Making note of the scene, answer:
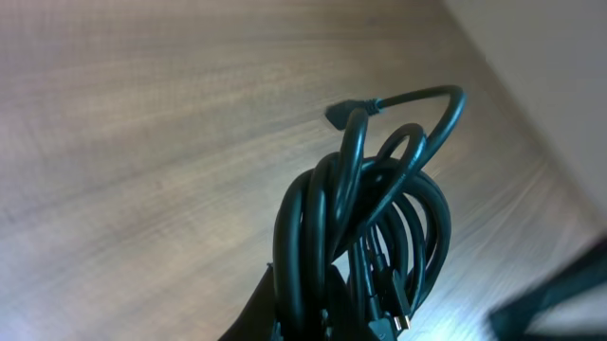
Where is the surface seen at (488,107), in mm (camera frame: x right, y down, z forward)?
(391, -136, 646)

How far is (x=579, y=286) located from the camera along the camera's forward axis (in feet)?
0.371

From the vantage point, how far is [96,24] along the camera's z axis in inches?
12.40

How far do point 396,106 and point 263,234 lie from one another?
318 mm

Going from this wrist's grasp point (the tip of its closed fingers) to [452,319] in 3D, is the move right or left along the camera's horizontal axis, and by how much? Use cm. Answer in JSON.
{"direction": "right", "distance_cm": 18.3}

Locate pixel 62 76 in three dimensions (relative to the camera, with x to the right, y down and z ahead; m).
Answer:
(-0.222, -0.087, 0.279)

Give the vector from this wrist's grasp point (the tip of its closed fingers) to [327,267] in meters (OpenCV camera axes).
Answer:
(0.007, -0.008, -0.013)

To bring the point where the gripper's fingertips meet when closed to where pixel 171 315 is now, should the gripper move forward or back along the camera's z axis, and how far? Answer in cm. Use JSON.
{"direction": "forward", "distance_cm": 14.9}

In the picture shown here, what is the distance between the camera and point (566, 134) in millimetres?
685

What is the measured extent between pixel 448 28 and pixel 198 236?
72.9 centimetres

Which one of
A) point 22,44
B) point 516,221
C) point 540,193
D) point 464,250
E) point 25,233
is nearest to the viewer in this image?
point 25,233

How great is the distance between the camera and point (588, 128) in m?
0.654

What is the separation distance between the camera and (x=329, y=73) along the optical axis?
1.487ft

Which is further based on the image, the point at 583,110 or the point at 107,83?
the point at 583,110

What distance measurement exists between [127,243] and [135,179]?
5.7 cm

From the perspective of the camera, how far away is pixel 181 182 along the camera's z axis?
29.1cm

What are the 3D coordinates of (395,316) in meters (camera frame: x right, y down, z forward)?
(0.039, 0.063, 0.132)

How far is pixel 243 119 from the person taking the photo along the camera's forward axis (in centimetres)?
35.1

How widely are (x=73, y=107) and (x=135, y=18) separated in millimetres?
133

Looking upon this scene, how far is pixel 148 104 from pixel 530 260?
60.0 cm

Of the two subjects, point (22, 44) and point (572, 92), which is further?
point (572, 92)

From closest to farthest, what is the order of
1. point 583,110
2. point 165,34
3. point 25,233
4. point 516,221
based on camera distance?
point 25,233 → point 165,34 → point 516,221 → point 583,110

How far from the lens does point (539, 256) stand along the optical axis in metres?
0.514

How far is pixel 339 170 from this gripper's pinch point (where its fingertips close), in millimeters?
36

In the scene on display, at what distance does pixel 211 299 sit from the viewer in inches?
10.31

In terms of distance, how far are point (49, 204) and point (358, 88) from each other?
396 millimetres

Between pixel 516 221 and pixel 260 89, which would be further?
pixel 516 221
